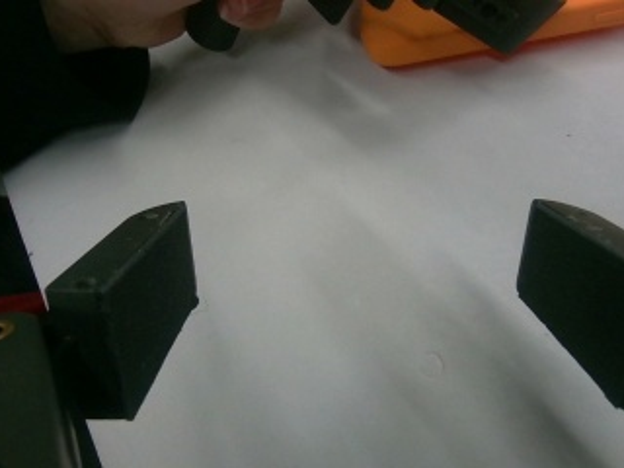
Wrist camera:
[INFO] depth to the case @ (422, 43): 16.5 centimetres
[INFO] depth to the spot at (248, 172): 17.8 centimetres
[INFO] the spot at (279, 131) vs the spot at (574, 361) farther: the spot at (279, 131)
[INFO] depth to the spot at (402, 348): 12.5 centimetres
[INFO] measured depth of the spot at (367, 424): 11.8 centimetres
